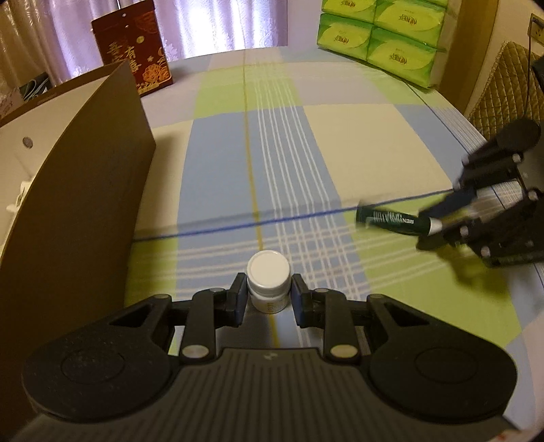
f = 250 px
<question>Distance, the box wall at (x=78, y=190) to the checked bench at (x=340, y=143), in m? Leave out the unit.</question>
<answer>0.253</answer>
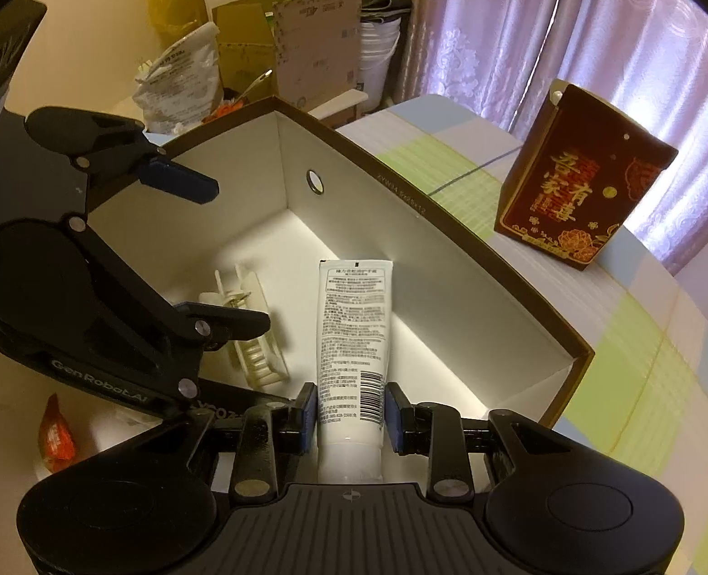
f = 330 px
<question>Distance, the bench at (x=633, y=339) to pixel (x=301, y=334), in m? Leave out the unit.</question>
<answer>0.311</answer>
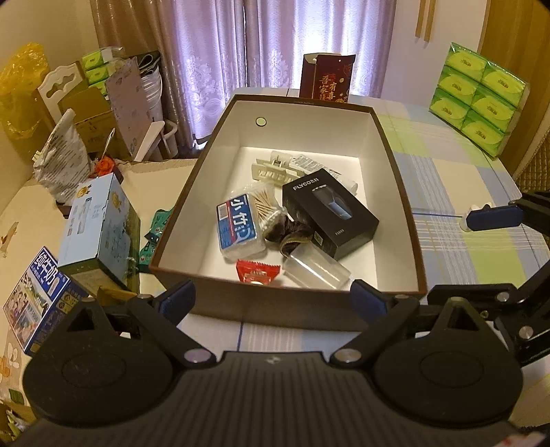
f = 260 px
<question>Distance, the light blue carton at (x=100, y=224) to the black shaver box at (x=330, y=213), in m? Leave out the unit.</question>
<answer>0.477</answer>
